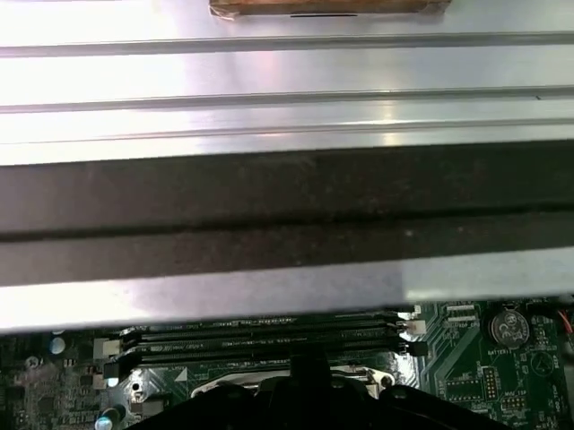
Q1. Please report the distance between the lens and point (270, 337). [millimeters] Number only.
A1. 180

Q2. Range to point (395, 362), in millimeters? Number only.
A2. 183

Q3. Which of point (273, 43) and the case wall near (270, 206) is at the front, depth-wise?
A3. case wall near (270, 206)

Q4. I want to know how far point (517, 331) is from the camera. [millimeters] Number only.
A4. 182

Q5. Next: point (435, 78) or point (482, 344), which is closer to the camera?
A5. point (482, 344)

Q6. Please tell me the depth of point (172, 337) as seen from the camera. [millimeters] Number only.
A6. 177

Q7. What is the true 3D distance from point (273, 43) to the case wall near (270, 206), in millimeters? Number only.
A7. 218

